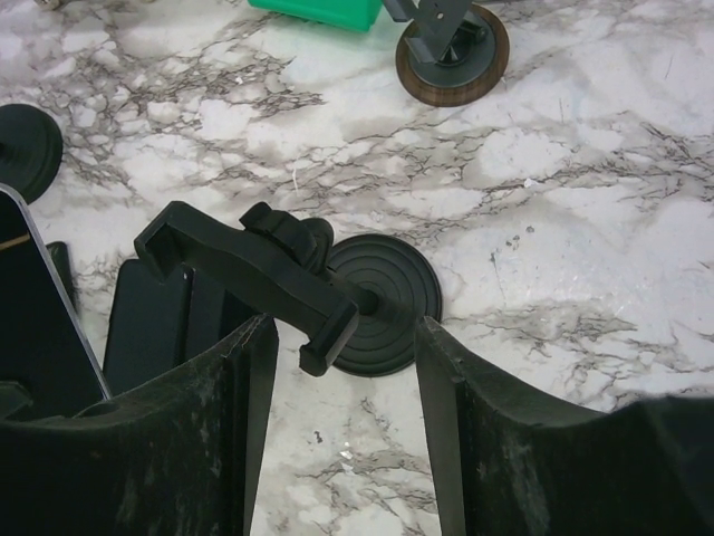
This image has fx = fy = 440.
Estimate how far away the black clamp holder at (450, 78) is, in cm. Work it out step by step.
True size: about 9.2 cm
Edges: (396, 53), (508, 53)
Size in pixels = 508 - 396 = 112 px
Distance = focal length * true size / size in pixels = 440 * 9.2 / 112 = 36.1 cm
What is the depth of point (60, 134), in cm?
45.0
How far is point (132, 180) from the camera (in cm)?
42.2
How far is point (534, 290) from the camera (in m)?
0.327
